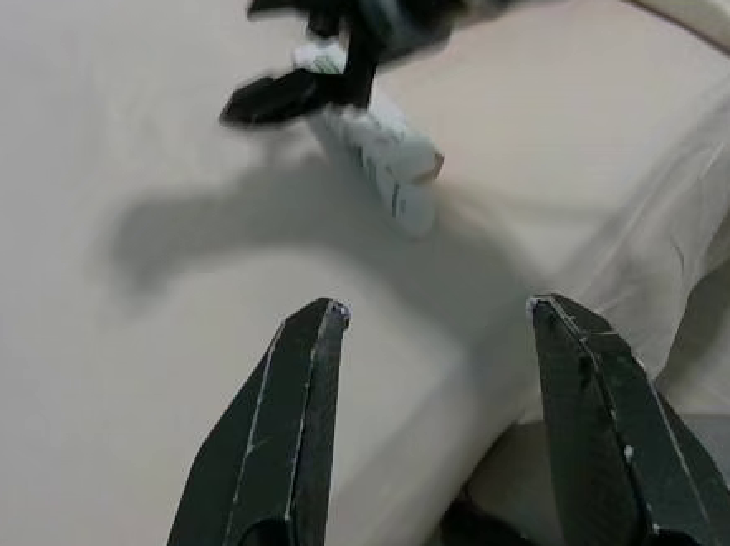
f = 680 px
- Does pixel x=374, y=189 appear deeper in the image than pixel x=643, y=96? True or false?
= false
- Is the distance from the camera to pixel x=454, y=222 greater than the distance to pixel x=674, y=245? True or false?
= false
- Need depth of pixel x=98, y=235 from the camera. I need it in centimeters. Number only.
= 38.3
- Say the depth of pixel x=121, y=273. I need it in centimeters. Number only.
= 36.5
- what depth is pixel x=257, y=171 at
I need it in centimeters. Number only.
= 40.5
